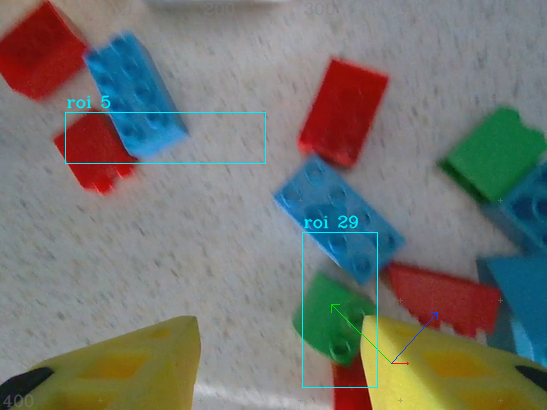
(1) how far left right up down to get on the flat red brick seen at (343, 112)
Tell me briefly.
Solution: I'd say 0.032 m to the right and 0.042 m up.
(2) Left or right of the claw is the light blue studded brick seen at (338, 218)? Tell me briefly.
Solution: Going by the photo, right.
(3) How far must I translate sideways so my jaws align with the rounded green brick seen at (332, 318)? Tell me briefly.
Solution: My estimate is 0.025 m to the right.
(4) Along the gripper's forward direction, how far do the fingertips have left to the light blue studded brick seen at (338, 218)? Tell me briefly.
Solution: Approx. 0.078 m.
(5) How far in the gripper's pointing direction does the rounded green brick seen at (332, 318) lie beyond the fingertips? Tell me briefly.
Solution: 0.047 m forward.
